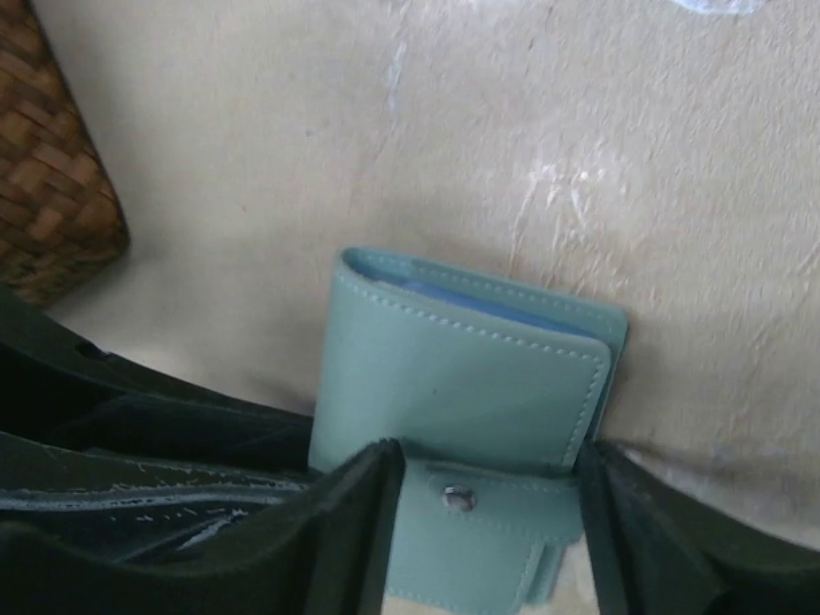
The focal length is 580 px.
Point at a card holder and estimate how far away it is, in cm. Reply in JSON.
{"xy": [471, 356], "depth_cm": 13.9}
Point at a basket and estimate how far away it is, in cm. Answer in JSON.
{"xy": [18, 204], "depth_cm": 21.0}
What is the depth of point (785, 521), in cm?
14.2
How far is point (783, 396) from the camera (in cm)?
13.5
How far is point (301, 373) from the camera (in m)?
0.211
